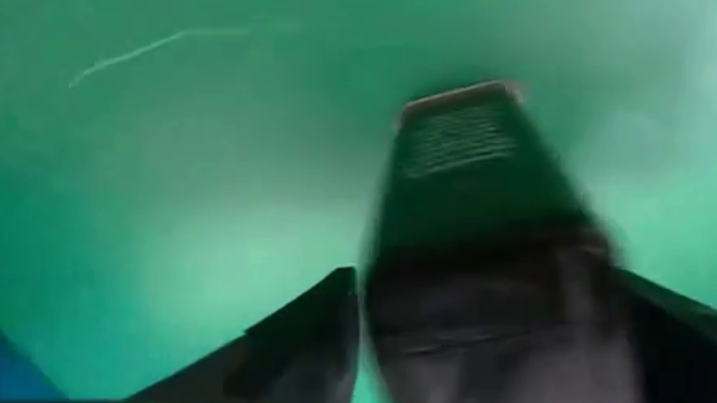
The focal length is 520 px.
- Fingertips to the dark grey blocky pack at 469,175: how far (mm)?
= 40
